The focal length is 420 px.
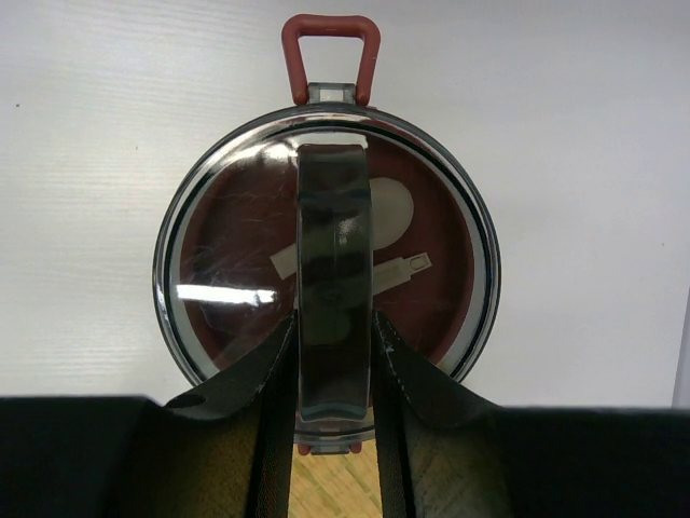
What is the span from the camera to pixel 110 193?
12.91 inches

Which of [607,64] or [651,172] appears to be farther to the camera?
[651,172]

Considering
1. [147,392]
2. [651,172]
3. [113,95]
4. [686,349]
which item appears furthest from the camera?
[686,349]

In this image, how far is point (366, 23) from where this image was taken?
16.3 cm

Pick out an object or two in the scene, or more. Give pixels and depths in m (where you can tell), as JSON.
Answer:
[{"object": "clear lid", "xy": [216, 270]}, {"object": "beige spoon", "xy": [383, 210], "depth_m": 0.192}, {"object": "short stick", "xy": [399, 267], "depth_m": 0.200}]

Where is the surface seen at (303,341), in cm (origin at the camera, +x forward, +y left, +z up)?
(13.7, 1.3, -2.5)

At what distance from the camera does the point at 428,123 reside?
37.3 cm

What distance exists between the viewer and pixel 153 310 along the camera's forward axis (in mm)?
346

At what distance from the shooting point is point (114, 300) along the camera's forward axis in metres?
0.339

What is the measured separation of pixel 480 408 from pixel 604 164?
0.430 metres

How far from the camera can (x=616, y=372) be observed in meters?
0.453

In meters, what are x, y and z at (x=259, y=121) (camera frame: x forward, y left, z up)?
(0.159, 0.032, 0.053)

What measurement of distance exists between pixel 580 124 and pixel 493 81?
0.331 feet

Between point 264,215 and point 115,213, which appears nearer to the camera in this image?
point 264,215

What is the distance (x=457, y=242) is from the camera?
0.625 feet

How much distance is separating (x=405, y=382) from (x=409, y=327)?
0.368ft

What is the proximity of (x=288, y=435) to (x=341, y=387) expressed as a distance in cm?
4.9

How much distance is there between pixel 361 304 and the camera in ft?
0.455
